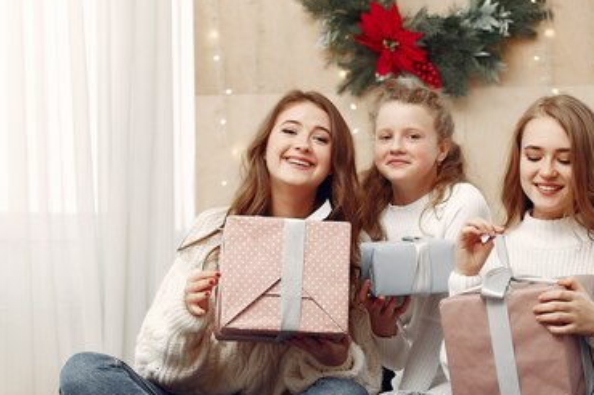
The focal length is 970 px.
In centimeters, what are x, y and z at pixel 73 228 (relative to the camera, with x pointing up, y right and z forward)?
(-9, -67, 295)

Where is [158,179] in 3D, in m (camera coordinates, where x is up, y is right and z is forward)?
(0.06, -0.43, 3.08)

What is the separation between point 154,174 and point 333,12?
2.47ft

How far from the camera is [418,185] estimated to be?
230cm

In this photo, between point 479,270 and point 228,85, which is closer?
point 479,270

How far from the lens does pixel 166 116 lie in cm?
310

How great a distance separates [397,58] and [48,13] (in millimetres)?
1058

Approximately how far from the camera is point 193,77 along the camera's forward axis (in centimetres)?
314

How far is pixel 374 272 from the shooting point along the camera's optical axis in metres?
1.95

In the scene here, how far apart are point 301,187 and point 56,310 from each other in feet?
3.60

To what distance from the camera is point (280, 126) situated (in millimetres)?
2195

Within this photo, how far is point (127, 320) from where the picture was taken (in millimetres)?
3013

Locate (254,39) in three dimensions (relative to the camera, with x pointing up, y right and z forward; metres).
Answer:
(0.50, -0.13, 3.06)

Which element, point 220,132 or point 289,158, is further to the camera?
point 220,132

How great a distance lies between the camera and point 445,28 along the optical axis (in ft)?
9.52

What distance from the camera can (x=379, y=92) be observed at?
2.66m

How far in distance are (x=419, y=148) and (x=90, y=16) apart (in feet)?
4.21

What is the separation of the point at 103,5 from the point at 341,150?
3.82 feet

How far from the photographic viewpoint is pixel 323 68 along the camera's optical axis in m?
3.03

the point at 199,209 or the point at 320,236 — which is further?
the point at 199,209

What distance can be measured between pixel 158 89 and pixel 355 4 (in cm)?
68
